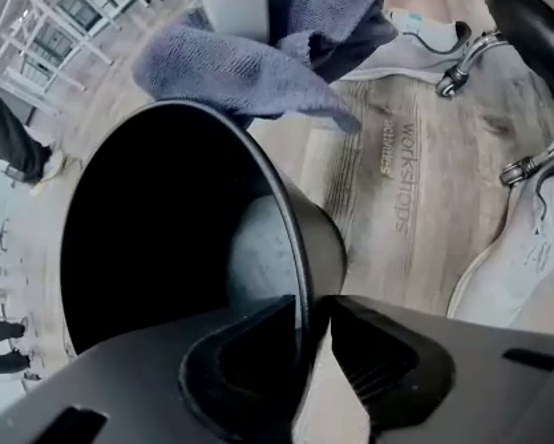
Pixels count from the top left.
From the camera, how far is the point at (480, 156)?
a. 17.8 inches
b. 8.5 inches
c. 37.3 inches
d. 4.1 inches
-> b. 8.5 inches
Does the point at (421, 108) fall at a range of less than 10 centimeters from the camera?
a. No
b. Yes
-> a. No
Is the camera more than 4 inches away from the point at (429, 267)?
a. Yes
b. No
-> a. Yes
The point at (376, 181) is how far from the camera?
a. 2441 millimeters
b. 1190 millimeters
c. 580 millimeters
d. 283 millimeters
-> d. 283 millimeters
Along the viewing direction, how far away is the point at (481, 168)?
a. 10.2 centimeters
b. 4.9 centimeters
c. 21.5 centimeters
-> c. 21.5 centimeters
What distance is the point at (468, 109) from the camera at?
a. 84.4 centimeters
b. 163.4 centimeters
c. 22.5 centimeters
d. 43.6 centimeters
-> c. 22.5 centimeters
